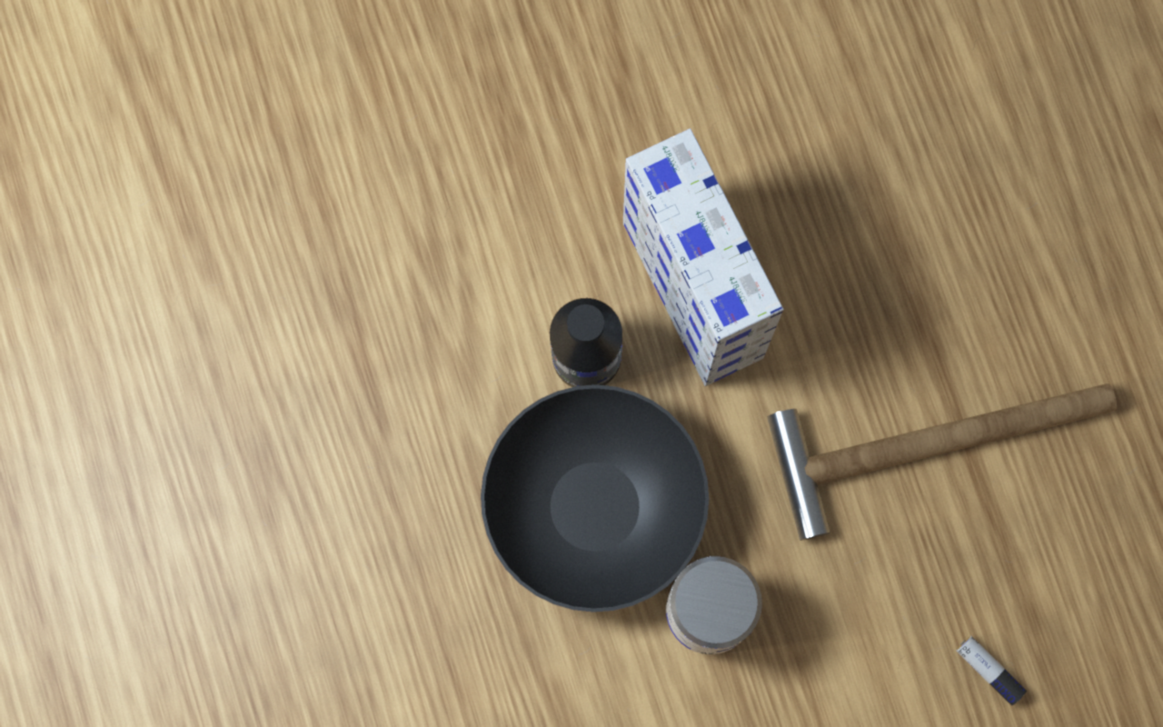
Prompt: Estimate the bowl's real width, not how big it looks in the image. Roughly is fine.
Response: 0.2m

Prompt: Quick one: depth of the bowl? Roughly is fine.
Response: 1.8m

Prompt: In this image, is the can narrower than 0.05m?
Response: No

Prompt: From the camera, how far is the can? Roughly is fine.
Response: 1.7m

